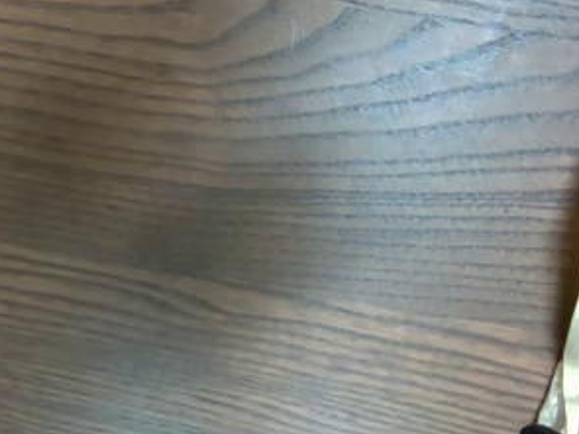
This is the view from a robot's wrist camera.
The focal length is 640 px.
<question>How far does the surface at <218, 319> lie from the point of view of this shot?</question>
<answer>28.3 cm</answer>
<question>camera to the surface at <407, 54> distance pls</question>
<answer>26.7 cm</answer>
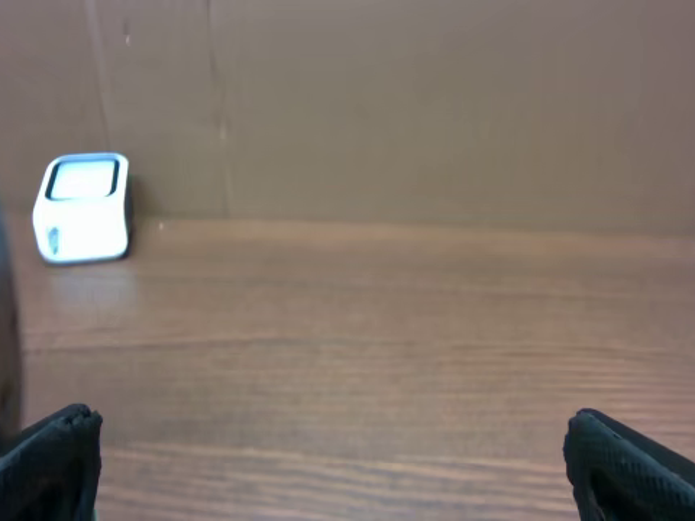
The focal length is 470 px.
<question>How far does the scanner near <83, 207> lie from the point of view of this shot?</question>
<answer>48.9 cm</answer>
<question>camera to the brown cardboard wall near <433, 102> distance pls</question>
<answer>55.0 cm</answer>
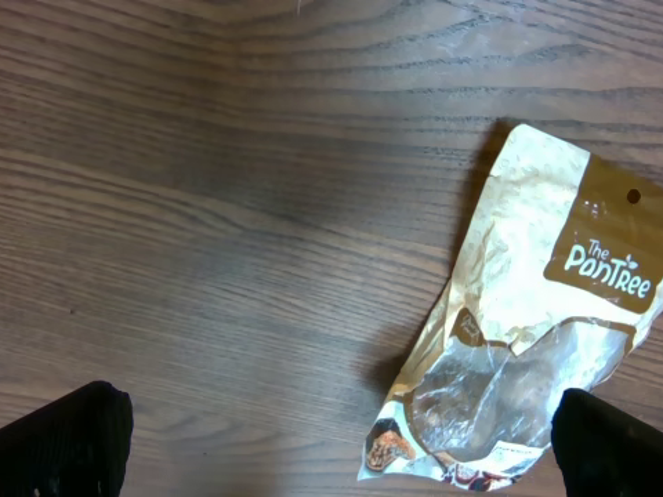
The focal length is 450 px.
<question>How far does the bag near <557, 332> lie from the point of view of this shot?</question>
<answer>24.8 cm</answer>
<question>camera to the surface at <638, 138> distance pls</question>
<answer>23.0 cm</answer>
